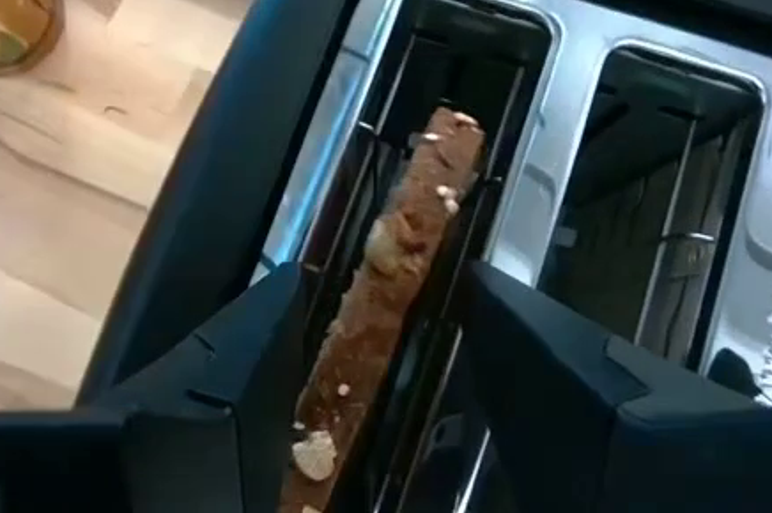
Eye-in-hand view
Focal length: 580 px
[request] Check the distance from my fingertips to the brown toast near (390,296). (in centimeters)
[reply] 0.4
